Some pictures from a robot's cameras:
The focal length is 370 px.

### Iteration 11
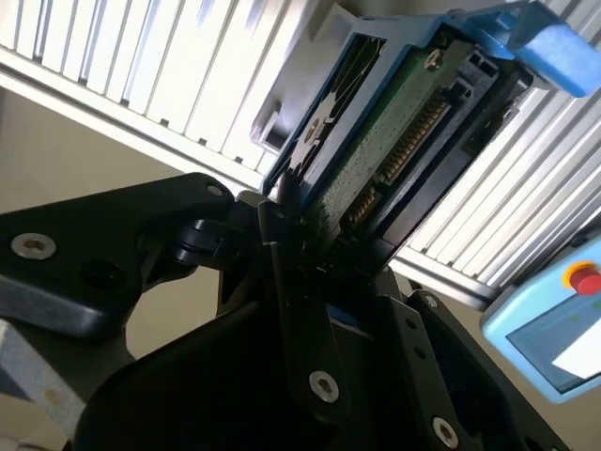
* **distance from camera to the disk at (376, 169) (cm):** 11
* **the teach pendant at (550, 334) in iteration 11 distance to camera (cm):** 45
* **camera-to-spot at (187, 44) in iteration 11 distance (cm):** 33

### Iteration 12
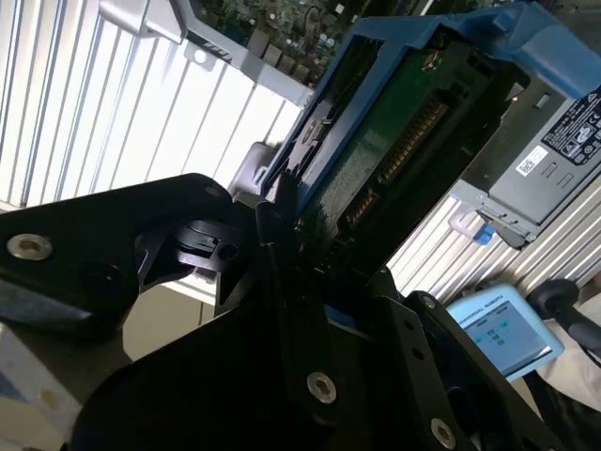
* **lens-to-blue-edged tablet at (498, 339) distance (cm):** 60
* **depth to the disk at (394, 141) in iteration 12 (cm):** 10

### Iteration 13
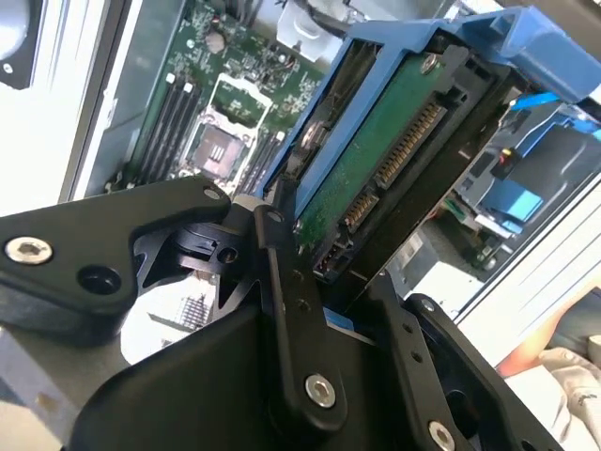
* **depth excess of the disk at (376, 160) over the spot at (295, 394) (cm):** 4
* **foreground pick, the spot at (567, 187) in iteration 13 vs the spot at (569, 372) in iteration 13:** spot at (567, 187) in iteration 13
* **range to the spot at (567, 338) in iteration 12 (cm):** 62
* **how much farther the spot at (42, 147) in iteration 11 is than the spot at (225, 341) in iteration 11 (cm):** 115
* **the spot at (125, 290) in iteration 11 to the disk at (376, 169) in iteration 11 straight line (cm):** 7
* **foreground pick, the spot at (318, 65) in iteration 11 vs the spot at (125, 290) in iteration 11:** spot at (125, 290) in iteration 11
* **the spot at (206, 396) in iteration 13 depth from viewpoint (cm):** 6
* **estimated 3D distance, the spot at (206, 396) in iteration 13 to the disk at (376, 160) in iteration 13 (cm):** 7
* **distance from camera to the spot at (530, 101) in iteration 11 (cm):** 35
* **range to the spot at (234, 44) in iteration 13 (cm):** 42
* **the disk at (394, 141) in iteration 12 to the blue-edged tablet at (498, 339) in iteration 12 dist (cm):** 62
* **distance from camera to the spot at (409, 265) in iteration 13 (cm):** 42
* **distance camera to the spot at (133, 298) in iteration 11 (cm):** 7
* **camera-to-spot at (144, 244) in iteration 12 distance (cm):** 9
